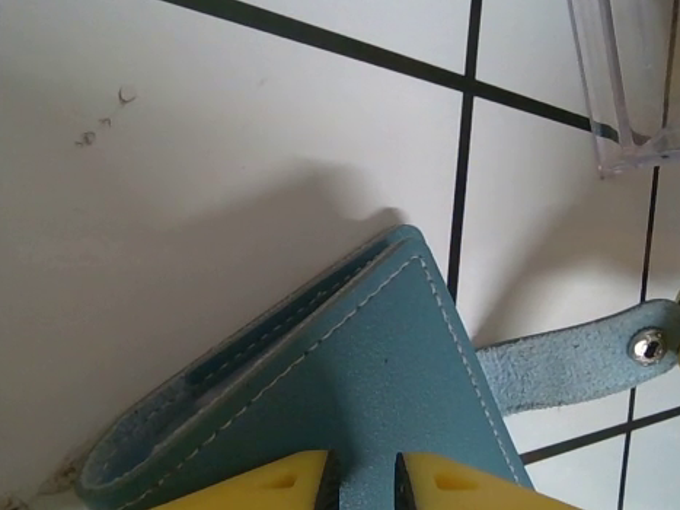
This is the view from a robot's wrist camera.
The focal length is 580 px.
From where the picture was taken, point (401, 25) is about 4.9 in away.
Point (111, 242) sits 3.7 in from the camera.
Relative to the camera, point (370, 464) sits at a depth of 4.0 in.
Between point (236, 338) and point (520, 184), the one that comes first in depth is point (236, 338).
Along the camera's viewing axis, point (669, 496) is 9.0 in out.
